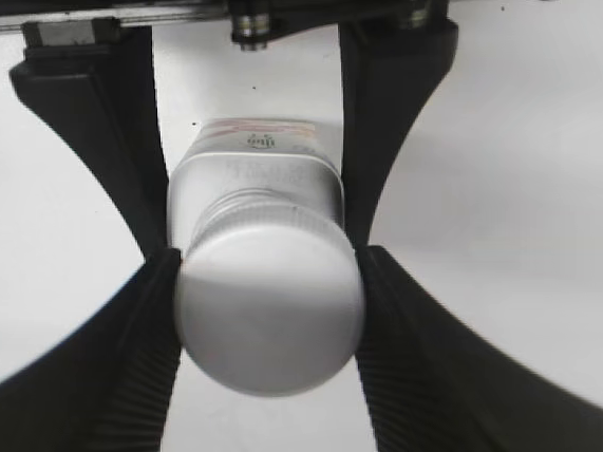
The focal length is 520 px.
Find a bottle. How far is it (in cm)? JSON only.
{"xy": [251, 167], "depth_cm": 16.0}
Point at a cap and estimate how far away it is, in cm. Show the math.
Location: (267, 303)
Endpoints: (236, 389), (308, 209)
Span in the image = sqrt((308 - 236)^2 + (389 - 209)^2) = 194 px
True span ≈ 4.0 cm
Depth = focal length * true span / span in the image = 520 * 4.0 / 194 = 10.7 cm
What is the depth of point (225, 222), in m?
0.102
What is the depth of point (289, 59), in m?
0.247
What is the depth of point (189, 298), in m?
0.103
